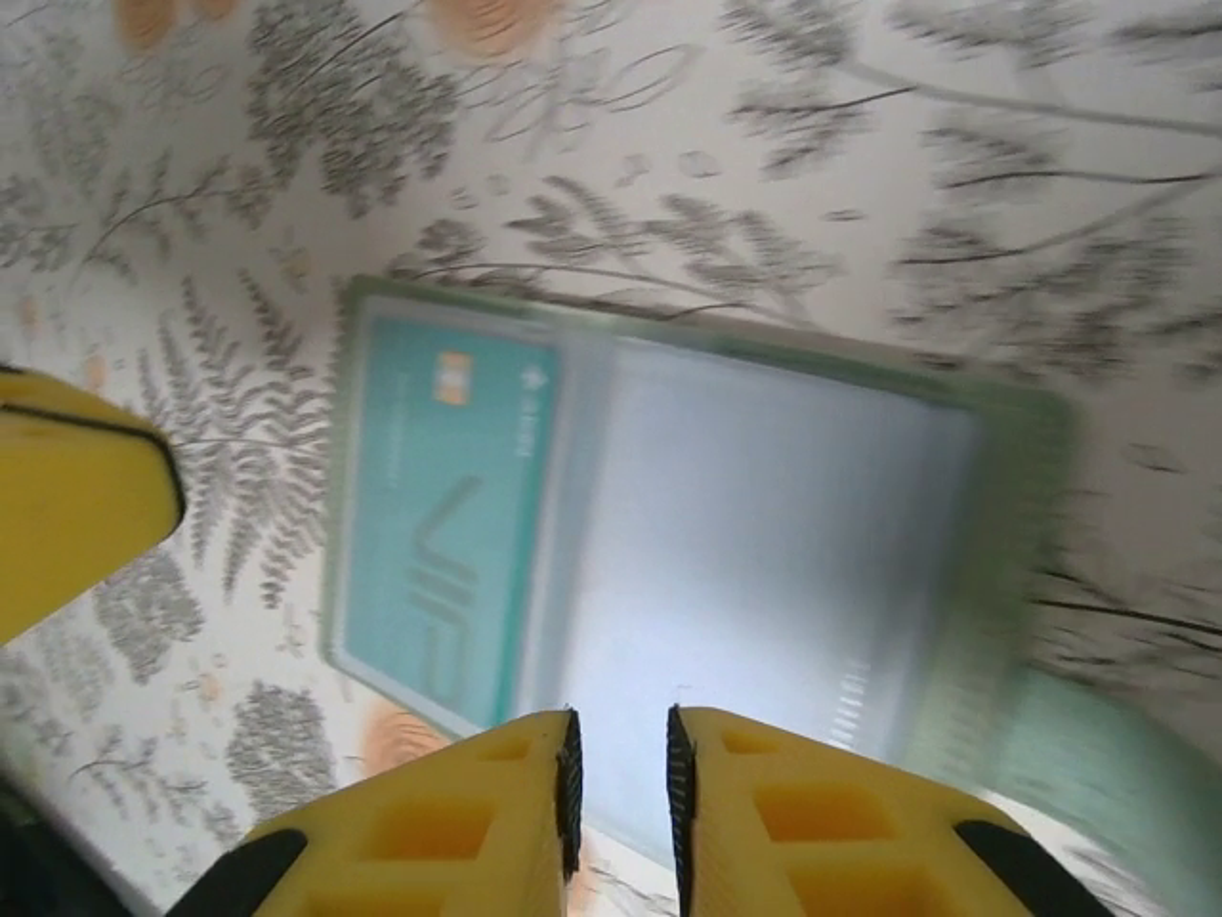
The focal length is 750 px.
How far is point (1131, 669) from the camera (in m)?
0.107
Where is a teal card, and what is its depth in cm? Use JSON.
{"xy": [455, 402], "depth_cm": 16.5}
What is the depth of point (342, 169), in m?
0.187
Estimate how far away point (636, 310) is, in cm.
14.6
